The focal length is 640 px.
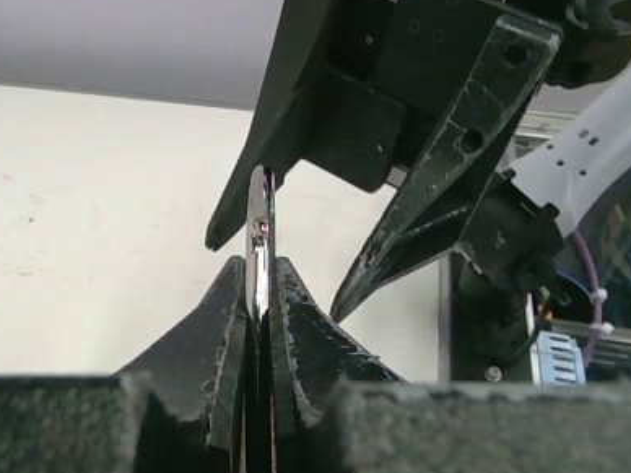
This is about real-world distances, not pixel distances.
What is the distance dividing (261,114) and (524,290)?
1.206 ft

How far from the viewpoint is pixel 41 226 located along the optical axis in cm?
67.3

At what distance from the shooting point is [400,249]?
0.831 ft

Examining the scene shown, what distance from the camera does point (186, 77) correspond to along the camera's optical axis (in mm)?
849

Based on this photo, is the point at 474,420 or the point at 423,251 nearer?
the point at 474,420

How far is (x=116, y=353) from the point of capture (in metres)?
0.58

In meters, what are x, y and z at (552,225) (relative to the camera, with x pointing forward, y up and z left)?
(0.514, 0.010, -0.184)

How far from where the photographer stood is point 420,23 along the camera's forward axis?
9.34 inches

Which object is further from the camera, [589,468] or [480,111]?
[480,111]

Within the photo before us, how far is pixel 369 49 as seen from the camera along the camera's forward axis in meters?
0.26

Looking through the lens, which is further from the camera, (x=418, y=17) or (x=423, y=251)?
(x=423, y=251)

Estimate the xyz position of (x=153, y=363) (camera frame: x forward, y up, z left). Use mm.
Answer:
(84, -17, 22)

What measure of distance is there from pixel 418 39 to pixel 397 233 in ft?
0.24

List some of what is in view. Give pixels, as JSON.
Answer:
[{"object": "ring", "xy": [261, 259]}]

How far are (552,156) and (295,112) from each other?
0.34m

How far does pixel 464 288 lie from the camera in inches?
23.78

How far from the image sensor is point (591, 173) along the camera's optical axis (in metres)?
0.51

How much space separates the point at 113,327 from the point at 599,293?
46.5cm
